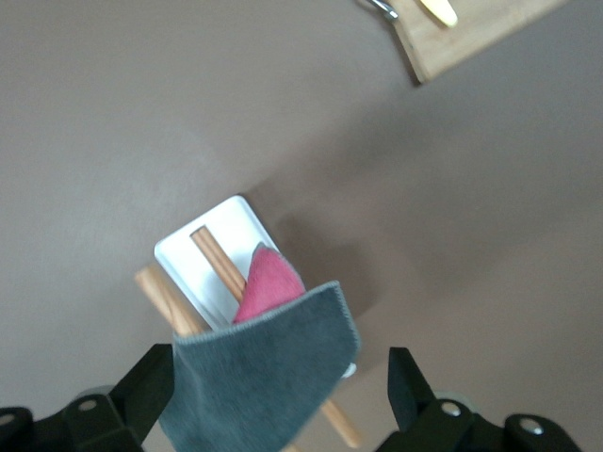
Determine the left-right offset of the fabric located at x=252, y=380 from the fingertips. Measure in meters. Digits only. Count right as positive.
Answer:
-0.024
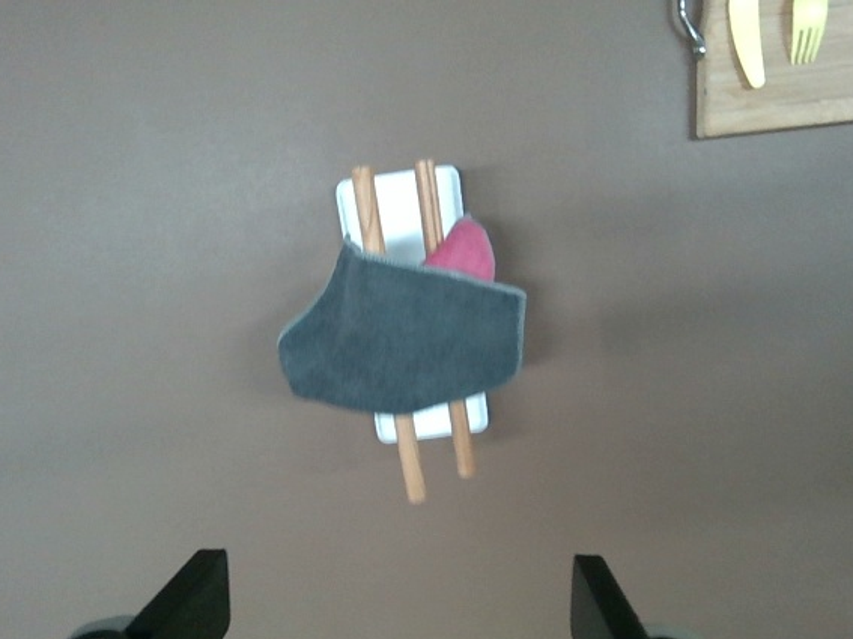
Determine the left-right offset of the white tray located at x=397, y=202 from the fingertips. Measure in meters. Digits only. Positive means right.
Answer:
-0.024
